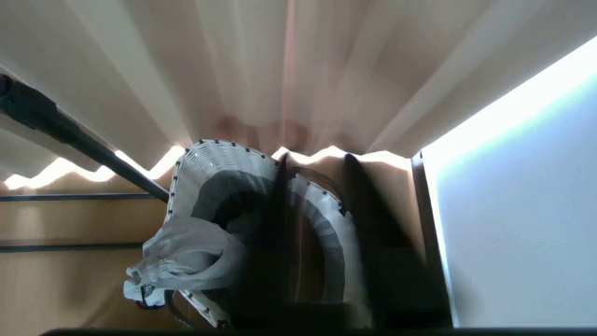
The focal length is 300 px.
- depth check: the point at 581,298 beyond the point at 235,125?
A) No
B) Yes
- A) No
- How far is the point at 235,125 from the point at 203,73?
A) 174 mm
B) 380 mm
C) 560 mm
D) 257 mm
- D) 257 mm
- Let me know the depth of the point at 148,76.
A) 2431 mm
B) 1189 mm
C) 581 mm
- C) 581 mm
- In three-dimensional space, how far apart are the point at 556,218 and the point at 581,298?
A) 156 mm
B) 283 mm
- A) 156 mm
